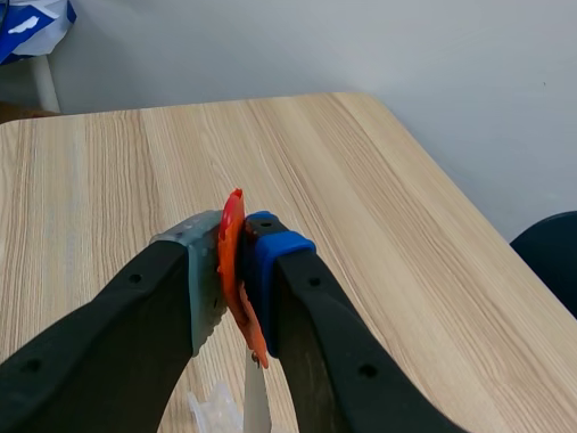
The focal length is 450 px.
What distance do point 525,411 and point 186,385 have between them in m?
0.301

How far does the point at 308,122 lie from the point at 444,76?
0.231 metres

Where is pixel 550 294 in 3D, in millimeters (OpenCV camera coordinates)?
(291, 87, 496)

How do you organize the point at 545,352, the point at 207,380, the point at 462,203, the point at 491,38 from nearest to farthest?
the point at 207,380
the point at 545,352
the point at 462,203
the point at 491,38

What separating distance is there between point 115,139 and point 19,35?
0.914 feet

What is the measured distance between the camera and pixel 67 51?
87.5 cm

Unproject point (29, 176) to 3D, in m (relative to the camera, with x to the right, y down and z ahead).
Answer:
(-0.321, -0.050, 0.541)

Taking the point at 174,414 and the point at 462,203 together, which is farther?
the point at 462,203

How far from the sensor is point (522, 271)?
1.691 ft

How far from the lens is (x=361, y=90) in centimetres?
76.6

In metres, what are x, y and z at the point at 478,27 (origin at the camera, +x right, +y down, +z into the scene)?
(0.278, -0.276, 0.651)

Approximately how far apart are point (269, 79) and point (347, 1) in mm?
191

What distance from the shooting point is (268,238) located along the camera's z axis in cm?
10.7

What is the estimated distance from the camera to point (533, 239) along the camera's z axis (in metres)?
0.534

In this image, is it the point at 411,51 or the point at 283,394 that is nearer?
the point at 283,394

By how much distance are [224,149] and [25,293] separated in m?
0.306

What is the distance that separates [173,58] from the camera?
0.825m

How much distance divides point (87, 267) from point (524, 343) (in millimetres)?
451

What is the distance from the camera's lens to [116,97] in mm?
923

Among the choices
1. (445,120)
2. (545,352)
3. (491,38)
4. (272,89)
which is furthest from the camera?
(272,89)

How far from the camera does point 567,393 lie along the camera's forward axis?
41.3cm

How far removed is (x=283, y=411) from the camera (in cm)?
36.9

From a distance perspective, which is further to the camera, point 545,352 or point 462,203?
point 462,203
